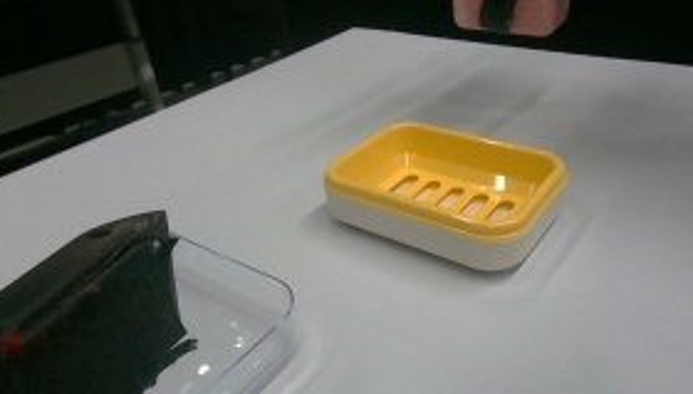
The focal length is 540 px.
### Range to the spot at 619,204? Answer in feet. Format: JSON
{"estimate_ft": 1.1}

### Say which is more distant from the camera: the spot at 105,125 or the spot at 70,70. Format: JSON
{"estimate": "spot at 105,125"}

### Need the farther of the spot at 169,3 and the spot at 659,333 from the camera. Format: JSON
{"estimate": "spot at 169,3"}

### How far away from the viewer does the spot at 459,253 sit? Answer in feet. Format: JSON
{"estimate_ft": 0.9}

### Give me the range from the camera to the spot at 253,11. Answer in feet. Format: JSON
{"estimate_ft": 8.1}

